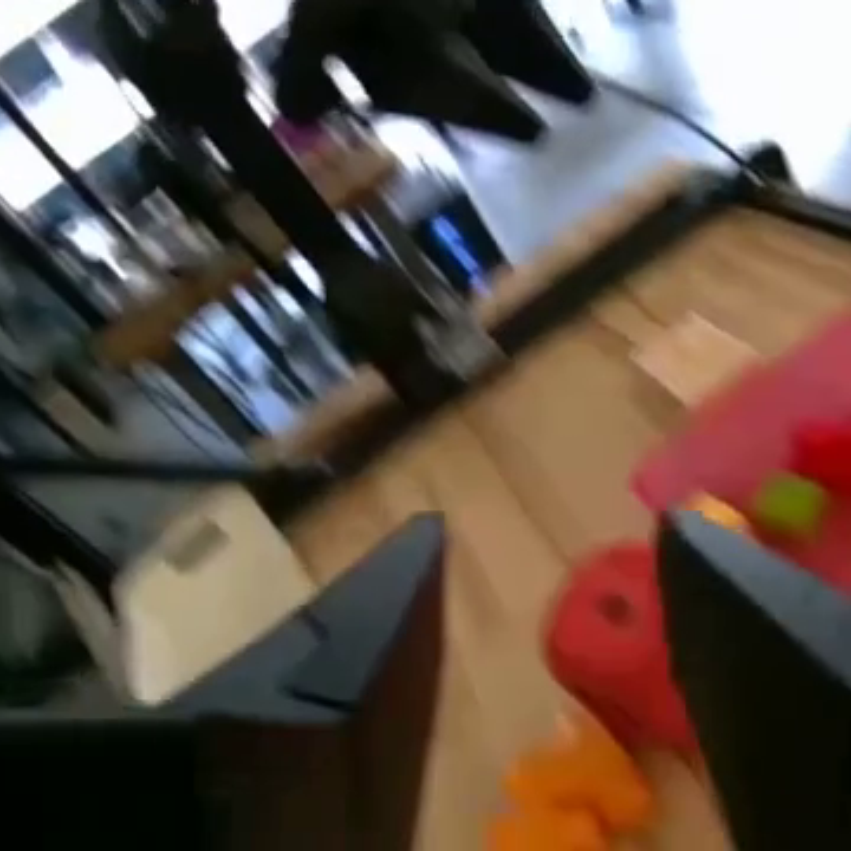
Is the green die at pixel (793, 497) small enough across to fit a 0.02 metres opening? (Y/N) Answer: N.
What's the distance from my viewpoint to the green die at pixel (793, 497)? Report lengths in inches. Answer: 18.2
